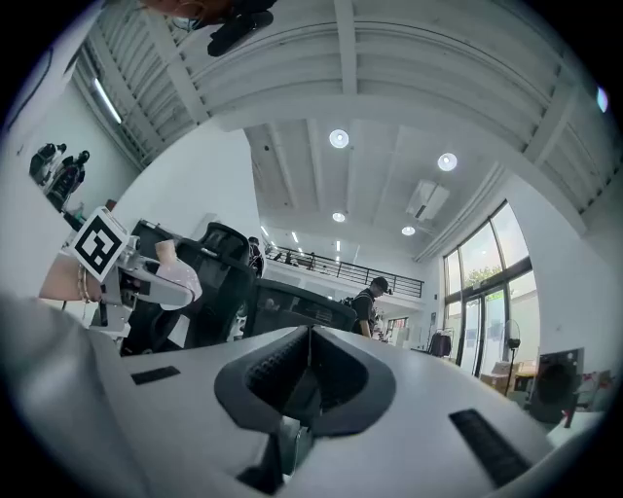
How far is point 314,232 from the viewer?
6611 millimetres

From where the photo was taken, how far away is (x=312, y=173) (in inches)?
204.92

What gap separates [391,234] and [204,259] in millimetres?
6973

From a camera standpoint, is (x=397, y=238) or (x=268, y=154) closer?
(x=268, y=154)

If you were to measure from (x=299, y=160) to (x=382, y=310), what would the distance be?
6939 millimetres

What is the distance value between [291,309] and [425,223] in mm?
6442

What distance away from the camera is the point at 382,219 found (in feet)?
19.151

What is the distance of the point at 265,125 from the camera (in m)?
3.796

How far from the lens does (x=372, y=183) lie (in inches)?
186.41

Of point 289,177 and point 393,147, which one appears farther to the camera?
point 289,177

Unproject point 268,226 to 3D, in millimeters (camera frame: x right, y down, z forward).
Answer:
(-2134, -1216, 6827)

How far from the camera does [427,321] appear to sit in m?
4.314

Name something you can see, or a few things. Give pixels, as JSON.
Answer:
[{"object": "bottle", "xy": [175, 277]}, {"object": "person", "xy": [367, 306]}]

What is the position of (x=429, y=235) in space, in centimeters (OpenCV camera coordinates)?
(504.7, -66.8, 529.6)

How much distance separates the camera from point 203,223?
2.157 m

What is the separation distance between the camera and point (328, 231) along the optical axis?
6.555m

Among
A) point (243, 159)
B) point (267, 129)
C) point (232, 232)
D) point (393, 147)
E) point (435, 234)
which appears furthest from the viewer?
point (435, 234)

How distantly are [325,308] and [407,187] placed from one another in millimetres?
5464
